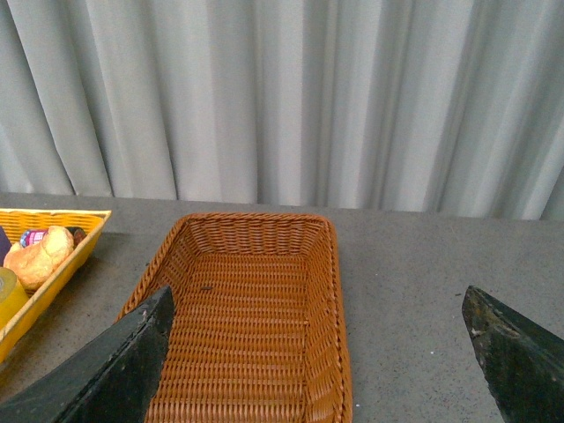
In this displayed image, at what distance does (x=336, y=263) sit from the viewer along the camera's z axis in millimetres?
452

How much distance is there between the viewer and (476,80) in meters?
0.607

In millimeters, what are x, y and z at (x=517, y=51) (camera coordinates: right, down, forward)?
(372, -260, 550)

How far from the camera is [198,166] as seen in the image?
2.329ft

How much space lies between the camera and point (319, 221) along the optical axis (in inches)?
21.15

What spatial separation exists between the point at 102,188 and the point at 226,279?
0.424 meters

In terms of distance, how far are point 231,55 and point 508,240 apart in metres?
0.579

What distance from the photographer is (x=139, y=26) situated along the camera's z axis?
1.872ft

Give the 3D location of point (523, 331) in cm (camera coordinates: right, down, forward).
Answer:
(5.4, 2.6, 7.7)

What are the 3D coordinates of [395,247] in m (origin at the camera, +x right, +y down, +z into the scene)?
(0.193, 0.054, 0.600)

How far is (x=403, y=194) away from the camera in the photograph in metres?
0.708

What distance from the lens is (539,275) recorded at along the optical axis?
532 millimetres

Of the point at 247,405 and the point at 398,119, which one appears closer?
the point at 247,405

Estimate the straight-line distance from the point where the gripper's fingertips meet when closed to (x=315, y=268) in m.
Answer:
0.405

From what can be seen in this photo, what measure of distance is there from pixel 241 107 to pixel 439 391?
0.525 m

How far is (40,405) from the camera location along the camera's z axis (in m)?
0.059

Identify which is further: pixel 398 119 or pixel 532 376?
pixel 398 119

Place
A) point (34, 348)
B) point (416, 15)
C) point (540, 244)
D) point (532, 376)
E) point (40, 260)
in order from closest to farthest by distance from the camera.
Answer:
point (532, 376)
point (34, 348)
point (40, 260)
point (416, 15)
point (540, 244)

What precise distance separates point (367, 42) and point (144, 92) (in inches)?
15.50

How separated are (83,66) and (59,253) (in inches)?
14.14

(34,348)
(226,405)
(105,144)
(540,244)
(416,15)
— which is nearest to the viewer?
(226,405)

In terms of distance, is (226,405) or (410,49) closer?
(226,405)

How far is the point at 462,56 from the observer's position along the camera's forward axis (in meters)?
0.556

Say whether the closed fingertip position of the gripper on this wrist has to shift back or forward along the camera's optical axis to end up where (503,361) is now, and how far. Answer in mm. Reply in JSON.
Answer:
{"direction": "back", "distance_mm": 18}

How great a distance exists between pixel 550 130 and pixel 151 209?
0.755 meters

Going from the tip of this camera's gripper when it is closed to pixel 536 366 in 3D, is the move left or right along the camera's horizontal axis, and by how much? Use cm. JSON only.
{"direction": "right", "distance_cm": 4.6}

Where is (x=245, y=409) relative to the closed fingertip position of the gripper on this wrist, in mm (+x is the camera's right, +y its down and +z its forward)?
(-44, 167, 241)
